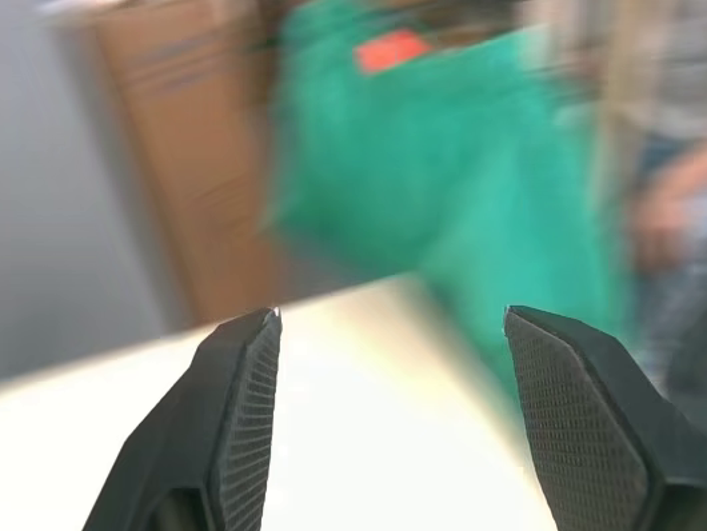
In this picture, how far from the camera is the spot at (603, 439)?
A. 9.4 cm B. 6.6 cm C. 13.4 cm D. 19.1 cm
B
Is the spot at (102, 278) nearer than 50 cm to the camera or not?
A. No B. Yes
A
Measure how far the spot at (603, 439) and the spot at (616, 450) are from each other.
0.3 cm
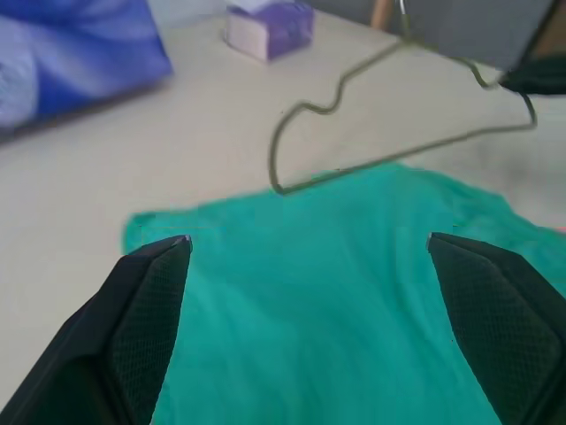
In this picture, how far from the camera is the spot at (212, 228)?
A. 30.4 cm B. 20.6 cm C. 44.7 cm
A
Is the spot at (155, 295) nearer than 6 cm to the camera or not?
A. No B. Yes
A
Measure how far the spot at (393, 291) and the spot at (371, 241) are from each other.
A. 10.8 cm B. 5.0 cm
B
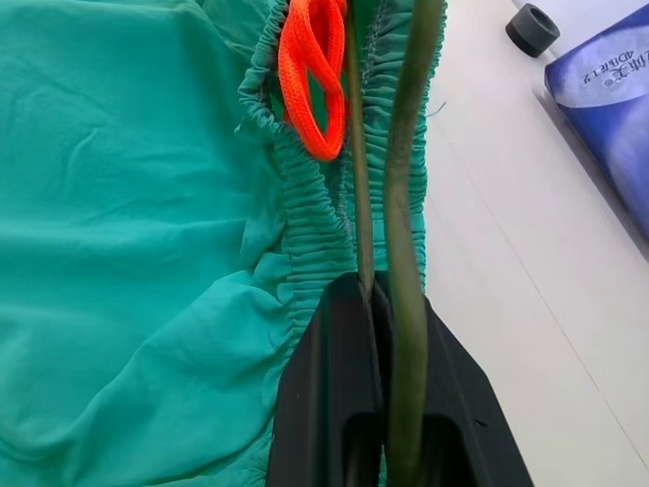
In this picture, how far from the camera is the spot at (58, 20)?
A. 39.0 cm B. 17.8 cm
B
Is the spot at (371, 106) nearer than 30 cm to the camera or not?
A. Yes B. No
A
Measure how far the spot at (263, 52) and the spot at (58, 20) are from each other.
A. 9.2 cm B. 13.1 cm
B
